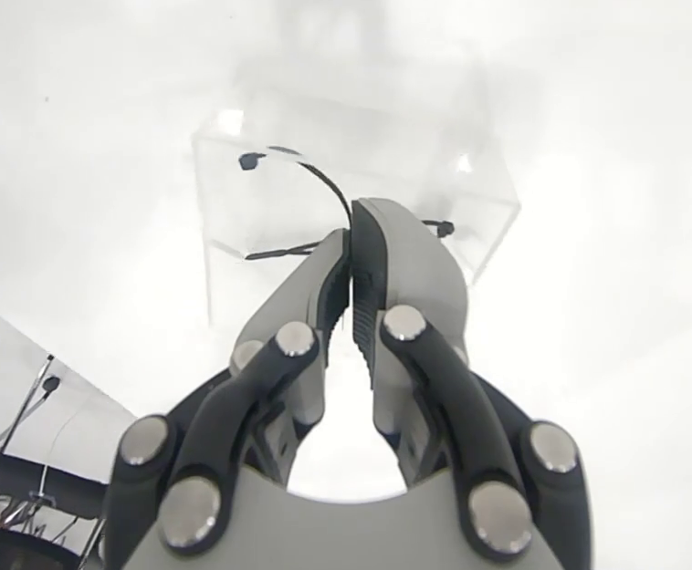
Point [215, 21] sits 11.9cm from the camera.
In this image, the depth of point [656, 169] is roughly 13.9cm.
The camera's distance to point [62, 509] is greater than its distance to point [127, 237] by 128.6cm.
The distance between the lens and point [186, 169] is 16.6cm.
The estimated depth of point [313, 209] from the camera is 17.3cm.
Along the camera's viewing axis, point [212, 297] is 23.1cm out.
